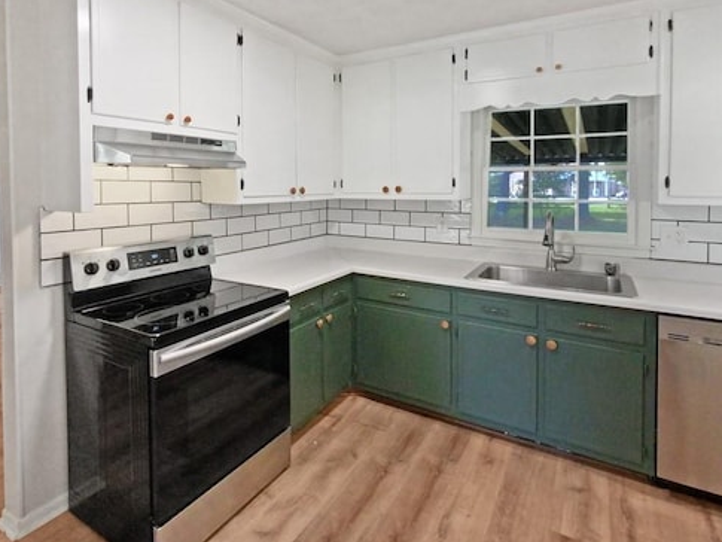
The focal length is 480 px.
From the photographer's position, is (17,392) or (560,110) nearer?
(17,392)

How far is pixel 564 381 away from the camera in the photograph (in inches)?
102

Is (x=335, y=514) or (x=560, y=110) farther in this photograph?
(x=560, y=110)

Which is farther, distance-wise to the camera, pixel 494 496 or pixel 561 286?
pixel 561 286

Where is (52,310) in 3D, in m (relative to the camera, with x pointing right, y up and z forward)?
(-1.32, -0.17, 1.98)

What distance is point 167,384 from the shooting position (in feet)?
5.66

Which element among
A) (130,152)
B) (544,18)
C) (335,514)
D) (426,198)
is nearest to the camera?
(130,152)

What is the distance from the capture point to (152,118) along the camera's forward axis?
1.98 m

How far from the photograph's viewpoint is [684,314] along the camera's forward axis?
225 cm

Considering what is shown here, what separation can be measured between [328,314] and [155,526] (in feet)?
4.72

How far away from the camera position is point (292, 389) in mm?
2631

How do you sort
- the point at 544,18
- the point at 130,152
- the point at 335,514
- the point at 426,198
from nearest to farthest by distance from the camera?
the point at 130,152 < the point at 335,514 < the point at 544,18 < the point at 426,198

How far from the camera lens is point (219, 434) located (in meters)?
2.00

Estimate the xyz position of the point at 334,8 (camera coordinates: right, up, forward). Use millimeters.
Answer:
(-144, 1368, 2457)

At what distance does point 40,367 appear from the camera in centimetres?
197

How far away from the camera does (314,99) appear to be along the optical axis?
315cm

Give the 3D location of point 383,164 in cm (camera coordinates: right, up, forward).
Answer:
(15, 74, 330)

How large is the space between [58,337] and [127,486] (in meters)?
0.71

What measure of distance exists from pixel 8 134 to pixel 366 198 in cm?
214

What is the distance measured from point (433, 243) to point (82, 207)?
2.34 m

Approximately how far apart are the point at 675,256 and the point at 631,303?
2.26ft

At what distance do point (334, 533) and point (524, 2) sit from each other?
8.75 ft

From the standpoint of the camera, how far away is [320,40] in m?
3.00
